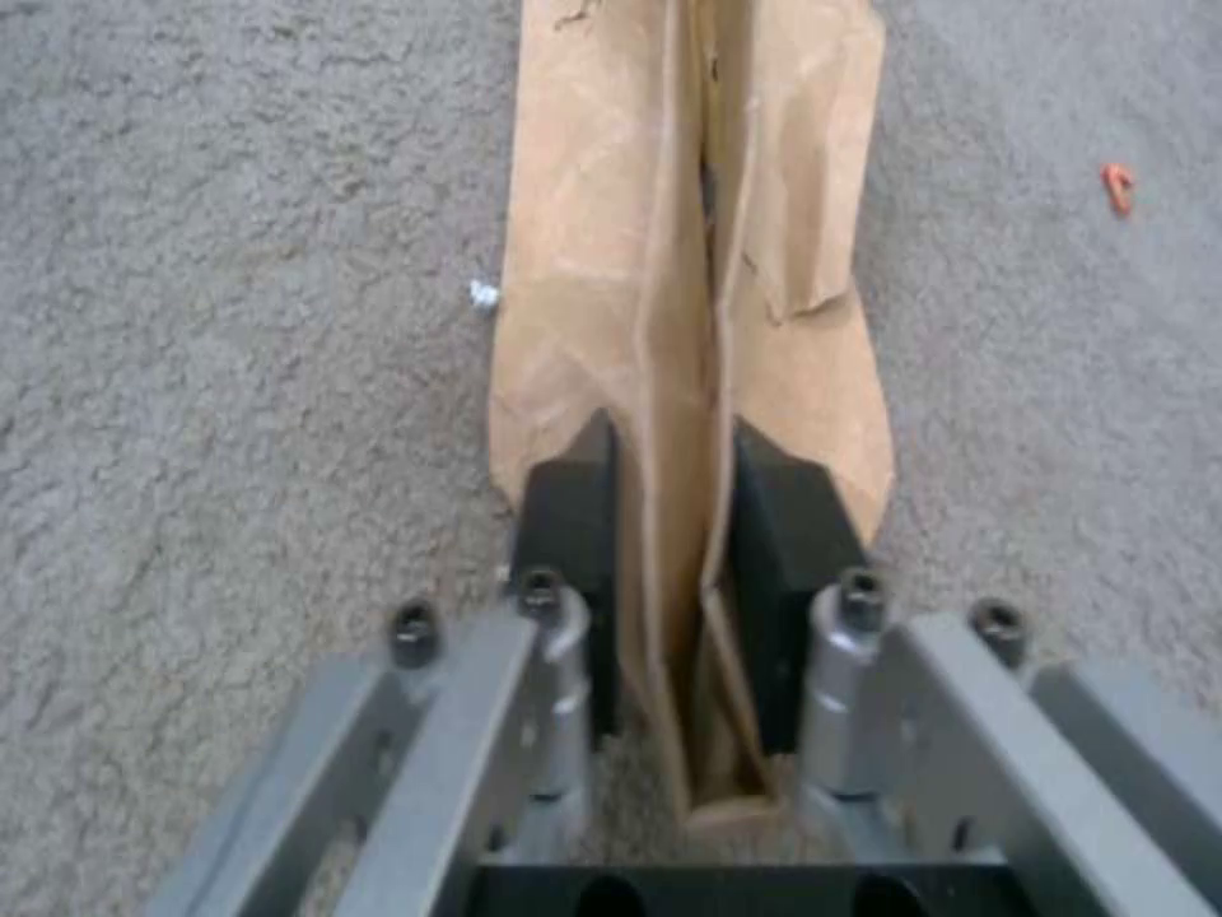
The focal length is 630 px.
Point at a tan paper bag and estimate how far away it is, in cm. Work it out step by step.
Pixel: (612, 322)
Edges: (489, 412), (885, 412)
Size in the image = 885 - 489 = 396 px
Real size: about 8.6 cm
Distance = focal length * real size / size in the image = 630 * 8.6 / 396 = 13.7 cm
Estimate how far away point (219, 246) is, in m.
0.132
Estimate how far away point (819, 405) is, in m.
0.135
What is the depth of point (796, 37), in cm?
14.7
